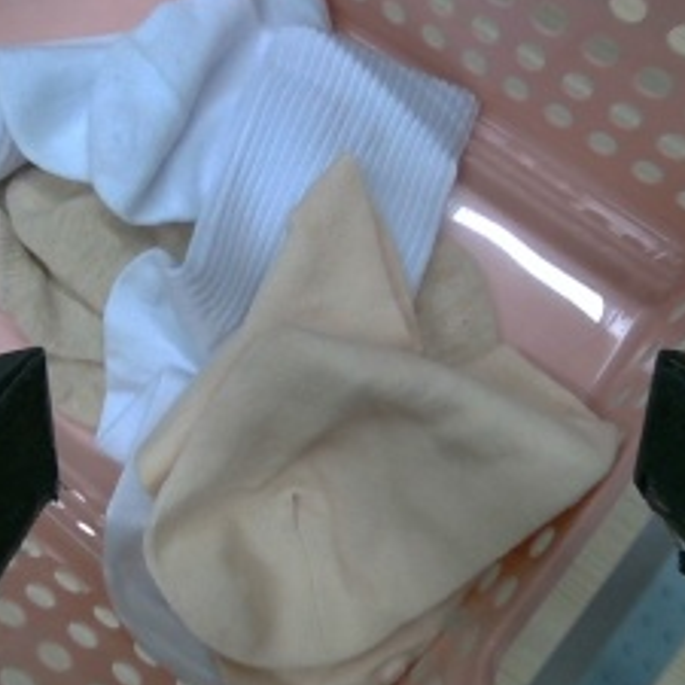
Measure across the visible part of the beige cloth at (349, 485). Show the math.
True size ≈ 8.4 cm
Edge pixels: (219, 354), (454, 592)
Size in the image = √((454 - 219)² + (592 - 354)²) = 334 px
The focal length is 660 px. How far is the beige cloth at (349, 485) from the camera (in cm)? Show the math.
Distance = focal length · true size / size in the image = 660 · 8.4 / 334 = 16.6 cm
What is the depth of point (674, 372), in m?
0.09
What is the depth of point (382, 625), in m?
0.17
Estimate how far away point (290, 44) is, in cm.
20.5
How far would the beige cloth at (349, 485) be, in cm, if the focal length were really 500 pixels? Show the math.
Distance = focal length · true size / size in the image = 500 · 8.4 / 334 = 12.6 cm
